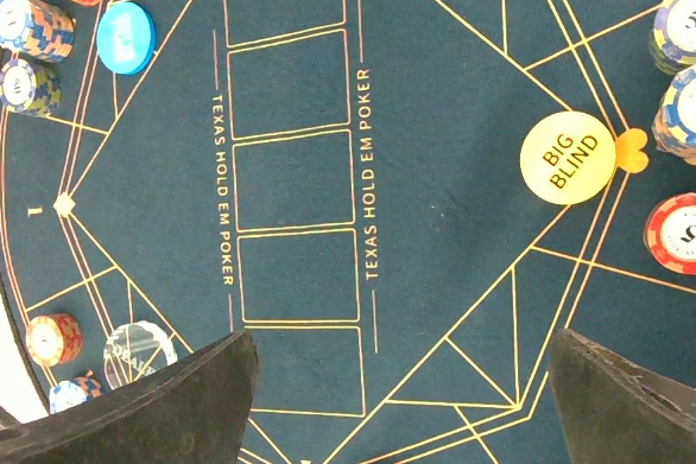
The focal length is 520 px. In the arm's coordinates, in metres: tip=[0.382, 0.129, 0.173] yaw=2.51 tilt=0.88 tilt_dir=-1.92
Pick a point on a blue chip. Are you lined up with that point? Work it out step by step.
Blue chip: at (124, 40)
Going straight down, the gripper lands at: (492, 296)
Error right in the image: about -0.264 m
Error up in the image: about 0.181 m
Image right, in the arm's axes = (cos(yaw), sin(yaw)) = (cos(2.51), sin(2.51)) = (-0.807, 0.590)
Image up, in the arm's axes = (-sin(yaw), cos(yaw)) = (-0.590, -0.807)
Move = error right * image right + error up * image up = -0.264 * (-0.807, 0.590) + 0.181 * (-0.590, -0.807) = (0.106, -0.302) m
New position = tip + move = (0.382, 0.129) + (0.106, -0.302) = (0.488, -0.173) m
Distance to move = sqrt(0.106^2 + (-0.302)^2) = 0.320 m
Lined up (within 0.02 m)? 0.320 >= 0.02, so no
